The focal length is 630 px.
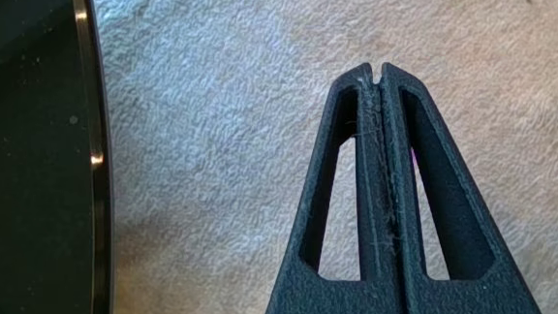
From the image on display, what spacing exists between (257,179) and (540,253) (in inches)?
11.84

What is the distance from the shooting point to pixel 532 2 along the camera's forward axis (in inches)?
25.04

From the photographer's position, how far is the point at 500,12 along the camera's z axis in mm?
638

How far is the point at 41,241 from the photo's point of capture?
0.698 feet

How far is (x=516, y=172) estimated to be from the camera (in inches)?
25.17

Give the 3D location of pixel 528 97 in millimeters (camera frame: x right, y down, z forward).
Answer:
(260, -61, 638)

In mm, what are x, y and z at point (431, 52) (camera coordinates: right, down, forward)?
(159, -108, 643)

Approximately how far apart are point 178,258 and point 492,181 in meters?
0.331

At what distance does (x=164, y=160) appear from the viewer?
25.92 inches

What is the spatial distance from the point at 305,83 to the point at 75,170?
17.97 inches

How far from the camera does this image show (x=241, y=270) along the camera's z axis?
2.149ft

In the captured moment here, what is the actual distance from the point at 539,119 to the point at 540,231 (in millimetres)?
115

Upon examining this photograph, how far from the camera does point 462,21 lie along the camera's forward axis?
0.641m

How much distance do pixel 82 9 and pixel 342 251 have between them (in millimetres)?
459

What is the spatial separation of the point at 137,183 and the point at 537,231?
16.29 inches

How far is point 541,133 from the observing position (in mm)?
637

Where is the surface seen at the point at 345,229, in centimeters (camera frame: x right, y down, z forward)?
(6.5, 7.0, 61.5)

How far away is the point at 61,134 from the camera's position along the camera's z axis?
0.212m
